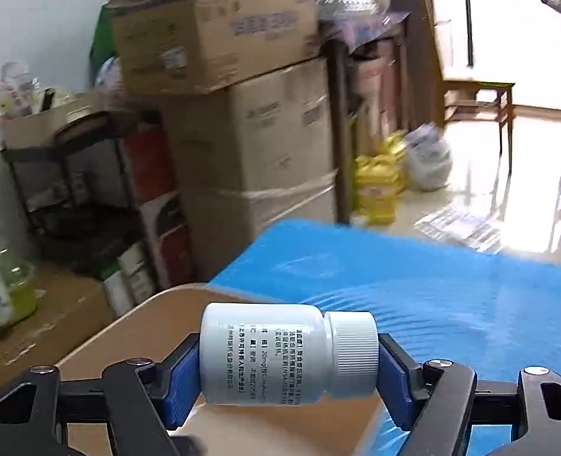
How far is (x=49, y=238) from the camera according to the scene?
1.113 meters

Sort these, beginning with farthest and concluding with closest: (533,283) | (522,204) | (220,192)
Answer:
(522,204), (220,192), (533,283)

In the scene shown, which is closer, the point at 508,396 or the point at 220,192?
the point at 508,396

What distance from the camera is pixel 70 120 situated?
0.933 m

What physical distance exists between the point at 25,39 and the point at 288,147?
35.03 inches

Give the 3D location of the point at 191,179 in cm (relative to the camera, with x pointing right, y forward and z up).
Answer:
(-23.4, 114.1, 12.8)

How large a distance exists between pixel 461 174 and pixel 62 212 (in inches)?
66.54

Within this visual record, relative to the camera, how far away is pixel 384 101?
1.828 meters

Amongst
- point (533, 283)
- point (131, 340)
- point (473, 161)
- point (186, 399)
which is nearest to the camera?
point (186, 399)

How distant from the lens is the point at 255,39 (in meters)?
0.954

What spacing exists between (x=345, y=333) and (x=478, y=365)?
0.328 m

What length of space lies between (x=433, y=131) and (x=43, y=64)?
5.136 feet

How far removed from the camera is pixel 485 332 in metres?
0.417

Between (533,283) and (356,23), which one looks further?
(356,23)

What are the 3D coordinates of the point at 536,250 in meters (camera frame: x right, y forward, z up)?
(0.886, 1.346, -0.071)

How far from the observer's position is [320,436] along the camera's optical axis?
0.321m

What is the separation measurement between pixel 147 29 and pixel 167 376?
941 millimetres

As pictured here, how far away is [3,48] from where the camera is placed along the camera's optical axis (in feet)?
3.442

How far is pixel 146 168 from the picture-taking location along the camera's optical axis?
1138 mm

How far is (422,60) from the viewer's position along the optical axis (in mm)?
1923

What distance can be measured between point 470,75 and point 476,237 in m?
0.861

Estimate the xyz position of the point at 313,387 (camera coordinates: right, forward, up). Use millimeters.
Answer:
(9, 114, -43)

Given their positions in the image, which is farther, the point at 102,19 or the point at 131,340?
the point at 102,19
